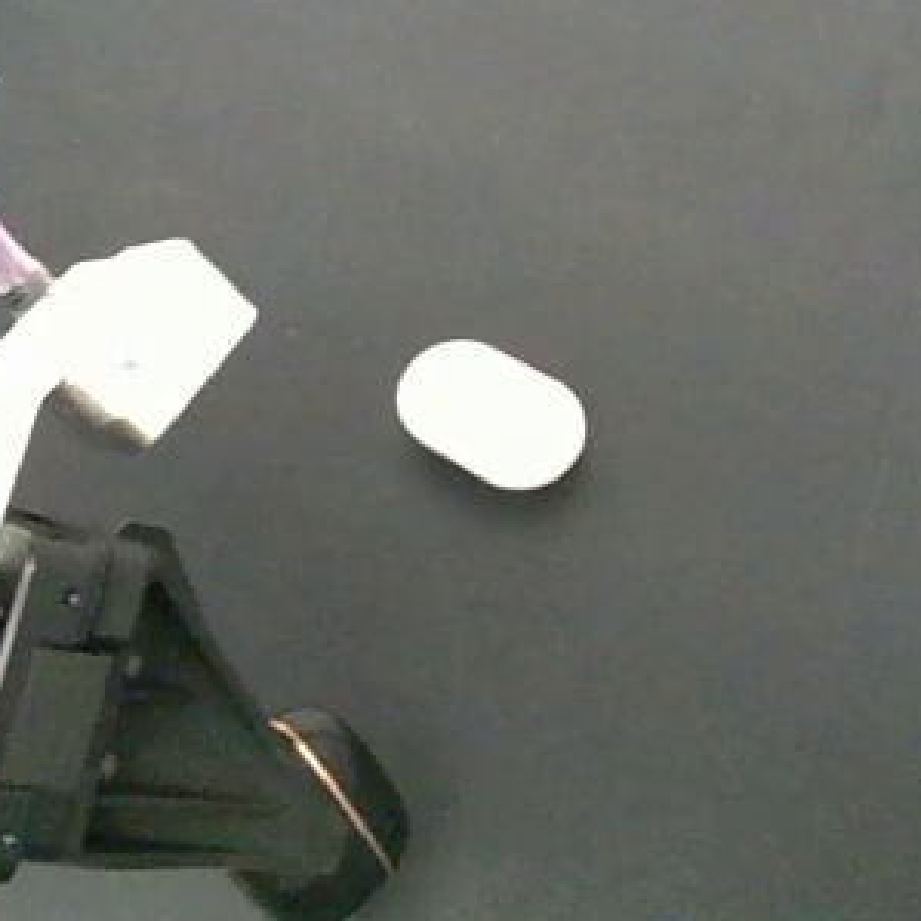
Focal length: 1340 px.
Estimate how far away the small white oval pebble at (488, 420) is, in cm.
43.9
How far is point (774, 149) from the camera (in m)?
0.50
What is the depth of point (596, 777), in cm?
35.9
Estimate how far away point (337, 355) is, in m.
0.48
